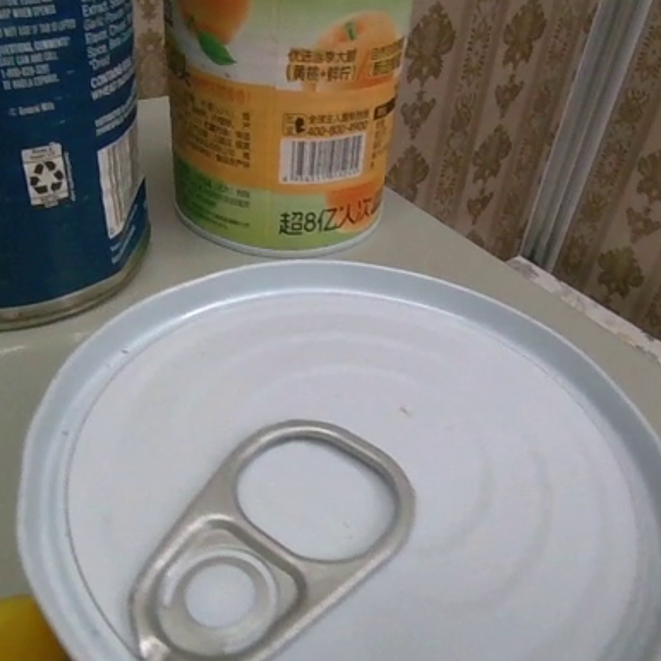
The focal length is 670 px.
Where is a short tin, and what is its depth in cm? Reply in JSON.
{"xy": [510, 629], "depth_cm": 6.9}
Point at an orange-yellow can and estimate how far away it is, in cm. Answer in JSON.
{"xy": [285, 54], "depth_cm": 17.6}
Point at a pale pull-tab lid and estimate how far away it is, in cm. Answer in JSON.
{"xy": [292, 589], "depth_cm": 7.0}
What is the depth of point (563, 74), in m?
0.778
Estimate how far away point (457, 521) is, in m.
0.078
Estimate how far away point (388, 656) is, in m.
0.066
